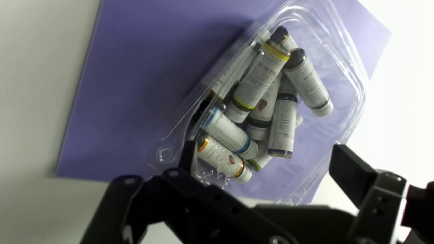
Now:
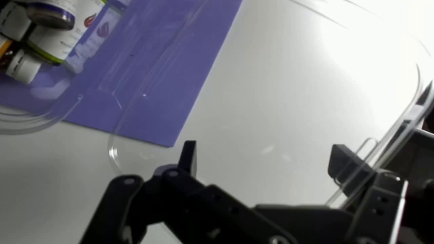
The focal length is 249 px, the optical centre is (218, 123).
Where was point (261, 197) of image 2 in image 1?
hidden
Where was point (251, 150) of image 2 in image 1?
hidden
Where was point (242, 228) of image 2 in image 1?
on the gripper
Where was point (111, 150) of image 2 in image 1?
hidden
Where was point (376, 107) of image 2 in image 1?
out of view
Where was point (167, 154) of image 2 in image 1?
hidden
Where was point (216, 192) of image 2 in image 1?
on the gripper
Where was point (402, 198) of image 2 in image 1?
on the gripper
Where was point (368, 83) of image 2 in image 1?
out of view
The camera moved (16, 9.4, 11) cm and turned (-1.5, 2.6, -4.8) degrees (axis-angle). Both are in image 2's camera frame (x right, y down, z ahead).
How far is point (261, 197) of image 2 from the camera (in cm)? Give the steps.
In image 1: hidden, so can't triangulate
Depth by eye ~ 37.1 cm
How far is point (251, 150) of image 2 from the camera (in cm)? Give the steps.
In image 1: hidden, so can't triangulate
Depth by eye ~ 32.5 cm
